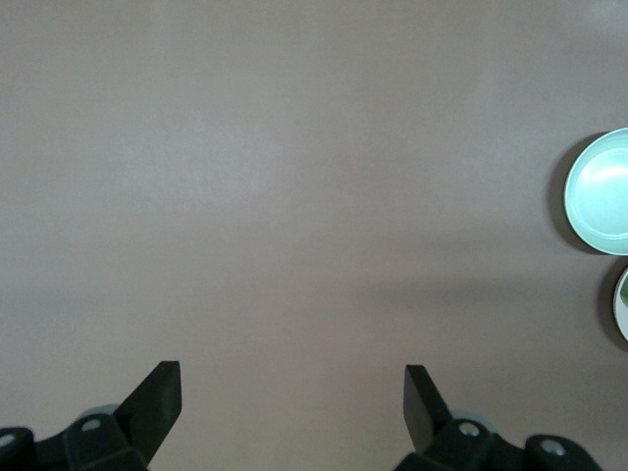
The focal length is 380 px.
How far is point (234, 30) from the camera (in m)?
0.600
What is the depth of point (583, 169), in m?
0.603
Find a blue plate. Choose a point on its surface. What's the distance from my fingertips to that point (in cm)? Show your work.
Where the fingertips would meet: at (293, 383), depth ≈ 16.4 cm
Blue plate: at (596, 188), depth ≈ 60.6 cm
Ahead = object depth - fingertip depth = 60.6 - 16.4 = 44.2 cm
Right of the fingertips ≈ 45.9 cm
Down from the fingertips ≈ -14.4 cm
Straight-line distance = sqrt(ahead^2 + right^2 + down^2) = sqrt(44.2^2 + 45.9^2 + (-14.4)^2) = 65.3 cm
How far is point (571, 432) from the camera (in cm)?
65.8
